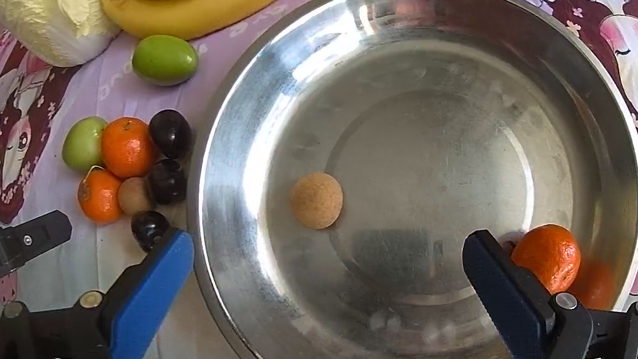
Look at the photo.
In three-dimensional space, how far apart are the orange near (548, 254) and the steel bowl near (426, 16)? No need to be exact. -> About 15 cm apart.
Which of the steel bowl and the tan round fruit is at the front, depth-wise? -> It looks like the tan round fruit is nearer.
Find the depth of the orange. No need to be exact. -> It's about 11 cm away.
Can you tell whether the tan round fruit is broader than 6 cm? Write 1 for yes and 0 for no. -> 0
